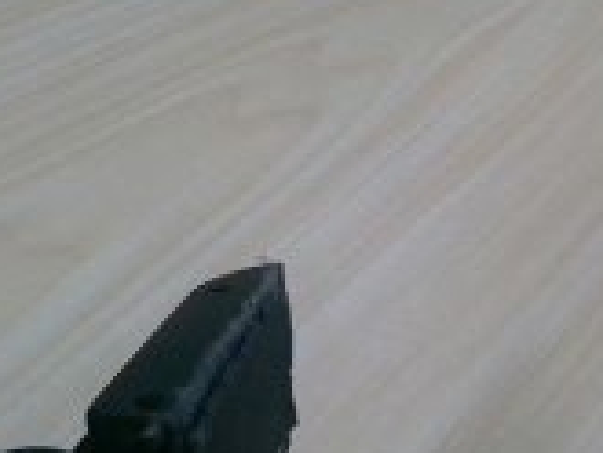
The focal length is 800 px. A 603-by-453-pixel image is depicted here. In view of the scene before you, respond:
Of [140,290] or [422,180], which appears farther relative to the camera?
[422,180]

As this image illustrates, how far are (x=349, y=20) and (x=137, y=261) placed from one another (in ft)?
0.408

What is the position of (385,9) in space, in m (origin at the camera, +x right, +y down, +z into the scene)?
(0.031, -0.077, 0.285)

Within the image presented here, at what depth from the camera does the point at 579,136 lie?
0.250m

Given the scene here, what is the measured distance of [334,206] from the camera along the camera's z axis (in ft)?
0.711

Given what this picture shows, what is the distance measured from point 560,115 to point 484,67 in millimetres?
32

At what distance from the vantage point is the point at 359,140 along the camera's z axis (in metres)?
0.235

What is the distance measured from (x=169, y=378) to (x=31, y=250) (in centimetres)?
13.0

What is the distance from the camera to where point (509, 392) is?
181 millimetres

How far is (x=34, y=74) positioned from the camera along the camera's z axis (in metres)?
0.239

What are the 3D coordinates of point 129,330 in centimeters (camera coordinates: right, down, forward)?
(-3.7, 2.3, 18.4)

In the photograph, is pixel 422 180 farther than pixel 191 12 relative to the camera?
No

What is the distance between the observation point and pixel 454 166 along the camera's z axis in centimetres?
23.3

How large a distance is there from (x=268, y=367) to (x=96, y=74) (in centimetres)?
16.7

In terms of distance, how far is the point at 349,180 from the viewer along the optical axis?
0.735 feet

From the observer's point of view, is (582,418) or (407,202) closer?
(582,418)

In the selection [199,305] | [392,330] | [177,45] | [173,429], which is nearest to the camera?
[173,429]

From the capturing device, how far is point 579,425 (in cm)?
17.6

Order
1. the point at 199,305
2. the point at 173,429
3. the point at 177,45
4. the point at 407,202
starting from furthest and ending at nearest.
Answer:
the point at 177,45, the point at 407,202, the point at 199,305, the point at 173,429

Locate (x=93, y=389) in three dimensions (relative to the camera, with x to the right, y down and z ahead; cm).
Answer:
(-4.2, 3.4, 17.4)

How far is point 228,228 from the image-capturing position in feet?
0.681

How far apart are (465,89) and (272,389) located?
0.605ft

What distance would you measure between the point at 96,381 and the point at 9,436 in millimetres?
19
